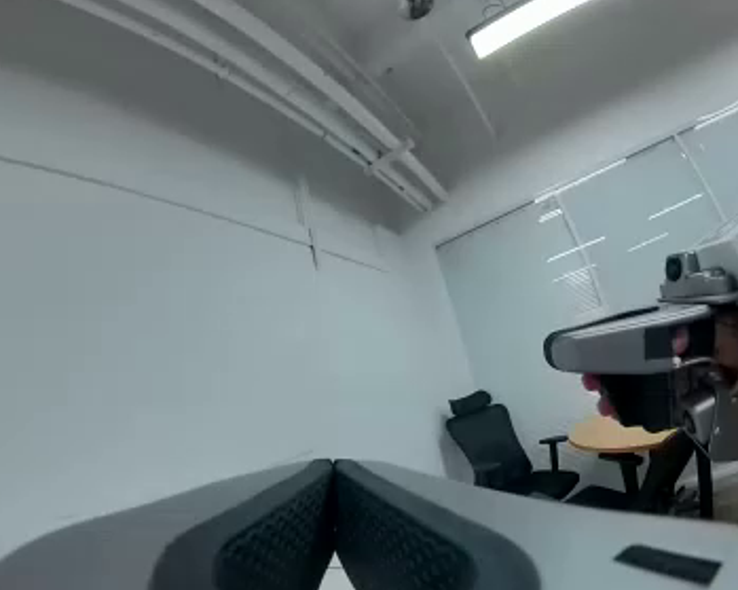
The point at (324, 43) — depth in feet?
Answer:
5.2
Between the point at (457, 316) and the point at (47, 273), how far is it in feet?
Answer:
8.1
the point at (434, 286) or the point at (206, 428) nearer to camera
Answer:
point at (206, 428)
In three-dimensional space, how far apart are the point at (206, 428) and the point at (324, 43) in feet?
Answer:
6.8
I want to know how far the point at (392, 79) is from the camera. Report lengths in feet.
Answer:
7.7
